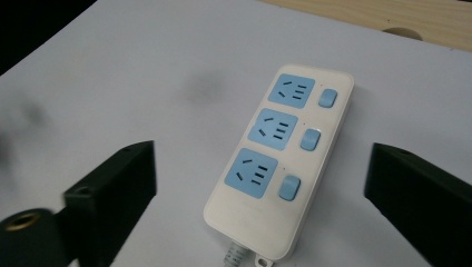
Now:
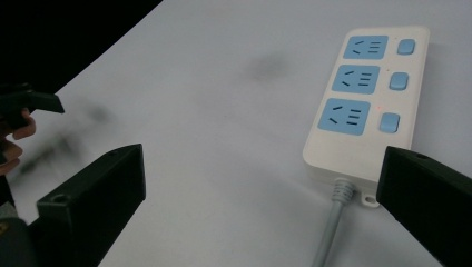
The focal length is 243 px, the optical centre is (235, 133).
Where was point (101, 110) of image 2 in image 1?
[38, 111]
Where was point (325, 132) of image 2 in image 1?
[229, 189]
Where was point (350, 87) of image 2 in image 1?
[265, 137]
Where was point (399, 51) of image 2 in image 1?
[320, 102]
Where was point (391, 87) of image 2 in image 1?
[302, 145]
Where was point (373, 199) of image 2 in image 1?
[265, 263]
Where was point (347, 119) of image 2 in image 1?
[253, 177]
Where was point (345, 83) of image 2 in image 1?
[262, 132]
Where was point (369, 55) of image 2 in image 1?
[292, 100]
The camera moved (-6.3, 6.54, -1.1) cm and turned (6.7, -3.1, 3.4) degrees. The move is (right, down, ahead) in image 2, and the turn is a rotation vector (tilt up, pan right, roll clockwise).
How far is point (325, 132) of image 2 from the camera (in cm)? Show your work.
Same point in image 1: (229, 189)
Lens distortion: small
Corrected for the turn = (229, 189) rotated by (-6.7, 3.1, -3.4) degrees = (246, 220)
Shift in y = 220 - 132 = 88 px
Pixels from centre = 220 - 133 = 87 px
Depth = (focal length * move down - pixels from centre * move ahead) / shift = (243 * 6.54 - 87 * (-1.1)) / 88 = (1589.22 - (-95.7)) / 88 = 1684.92 / 88 = 19.1 cm
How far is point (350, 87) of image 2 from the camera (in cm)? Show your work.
Same point in image 1: (265, 137)
Lens distortion: small
Corrected for the turn = (265, 137) rotated by (-6.7, 3.1, -3.4) degrees = (280, 164)
Shift in y = 164 - 87 = 77 px
Pixels from centre = 164 - 133 = 31 px
Depth = (focal length * move down - pixels from centre * move ahead) / shift = (243 * 6.54 - 31 * (-1.1)) / 77 = (1589.22 - (-34.1)) / 77 = 1623.32 / 77 = 21.1 cm
